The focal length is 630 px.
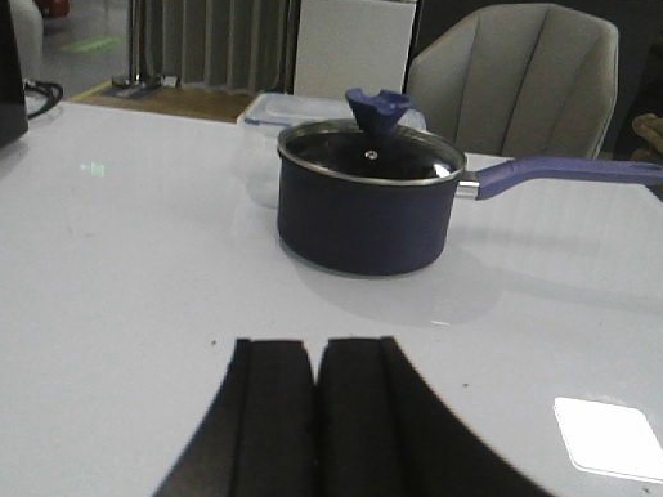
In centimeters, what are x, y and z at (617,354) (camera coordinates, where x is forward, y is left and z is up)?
(49.4, -21.4, -7.9)

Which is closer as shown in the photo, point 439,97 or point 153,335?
point 153,335

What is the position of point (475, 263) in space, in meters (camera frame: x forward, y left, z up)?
(0.603, -0.135, -0.013)

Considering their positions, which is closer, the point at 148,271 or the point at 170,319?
the point at 170,319

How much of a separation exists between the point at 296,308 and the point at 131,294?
12.7 centimetres

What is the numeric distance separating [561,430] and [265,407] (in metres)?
0.361

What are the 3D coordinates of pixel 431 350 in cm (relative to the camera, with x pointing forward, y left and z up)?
(46.9, -7.3, -7.4)

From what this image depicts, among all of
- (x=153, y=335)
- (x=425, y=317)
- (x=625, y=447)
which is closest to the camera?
(x=625, y=447)

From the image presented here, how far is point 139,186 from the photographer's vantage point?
2.222 ft

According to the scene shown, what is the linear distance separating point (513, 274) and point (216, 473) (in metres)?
0.541

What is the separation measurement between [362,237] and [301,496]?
0.456 metres

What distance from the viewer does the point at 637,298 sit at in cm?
58.0

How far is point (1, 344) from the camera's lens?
1.365ft

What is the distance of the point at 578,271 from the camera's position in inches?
24.18

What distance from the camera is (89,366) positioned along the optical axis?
407 mm

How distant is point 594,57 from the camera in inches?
52.58

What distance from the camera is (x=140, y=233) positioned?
577 millimetres

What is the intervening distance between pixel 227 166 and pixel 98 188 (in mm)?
161

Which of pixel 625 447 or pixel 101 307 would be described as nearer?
pixel 625 447

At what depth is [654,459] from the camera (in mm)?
398

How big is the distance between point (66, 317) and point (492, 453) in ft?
1.386

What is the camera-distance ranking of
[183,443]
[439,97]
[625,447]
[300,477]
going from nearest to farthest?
[300,477] → [183,443] → [625,447] → [439,97]

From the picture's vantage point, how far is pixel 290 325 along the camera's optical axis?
0.475m
